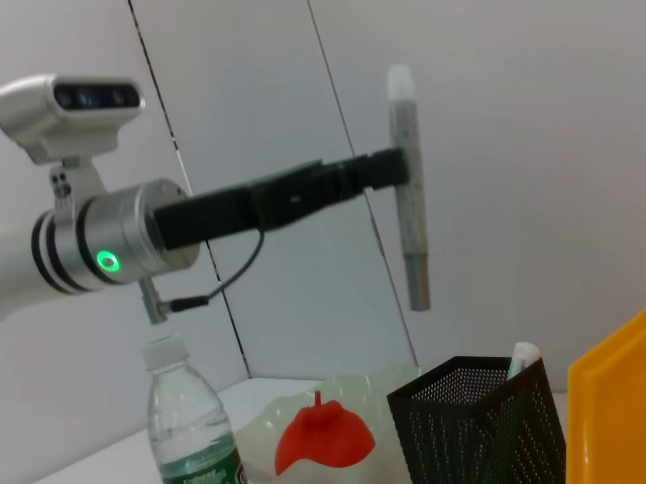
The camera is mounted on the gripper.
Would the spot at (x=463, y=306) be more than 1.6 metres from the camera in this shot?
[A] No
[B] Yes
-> A
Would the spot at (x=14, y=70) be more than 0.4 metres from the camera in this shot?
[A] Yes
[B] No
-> A
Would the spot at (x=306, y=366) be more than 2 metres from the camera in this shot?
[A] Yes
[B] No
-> B
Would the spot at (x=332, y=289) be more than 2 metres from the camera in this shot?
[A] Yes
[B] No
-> B
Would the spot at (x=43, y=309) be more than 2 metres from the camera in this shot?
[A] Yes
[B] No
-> B
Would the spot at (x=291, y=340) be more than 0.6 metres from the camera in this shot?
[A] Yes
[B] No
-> A
